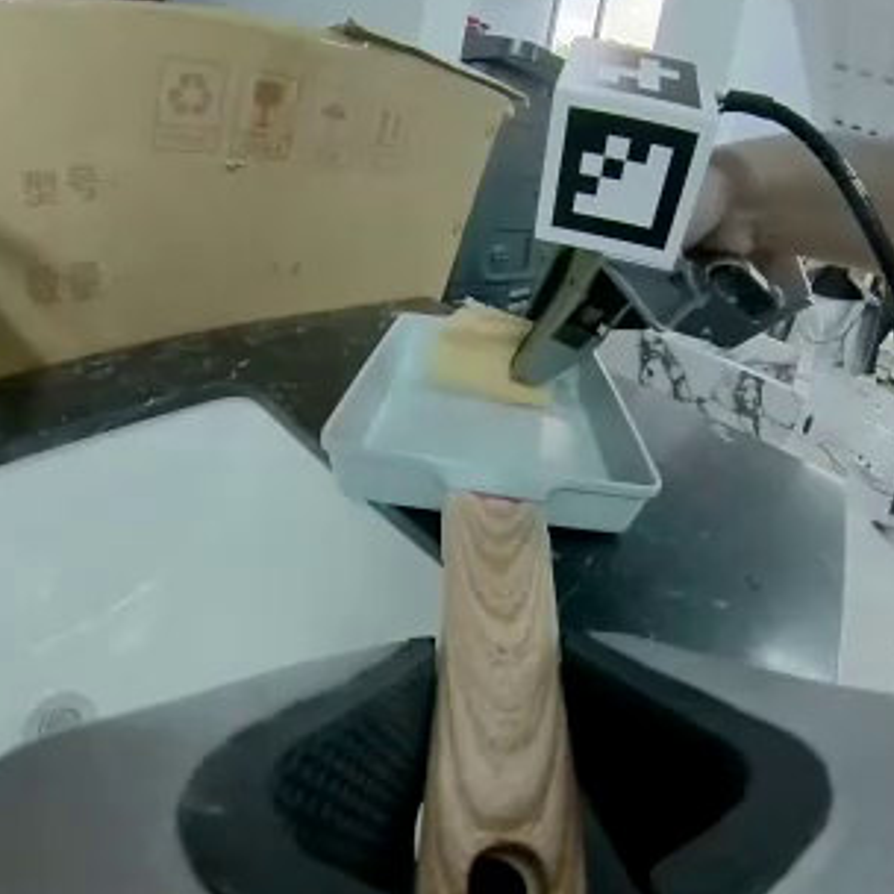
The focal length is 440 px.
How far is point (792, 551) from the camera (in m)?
0.23
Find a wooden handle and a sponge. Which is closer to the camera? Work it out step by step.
Wooden handle: pixel (501, 830), depth ≈ 6.7 cm
Sponge: pixel (474, 345), depth ≈ 30.1 cm
Comparison: 6.7 < 30.1
Answer: wooden handle
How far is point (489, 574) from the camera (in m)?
0.12
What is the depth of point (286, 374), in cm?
32.6
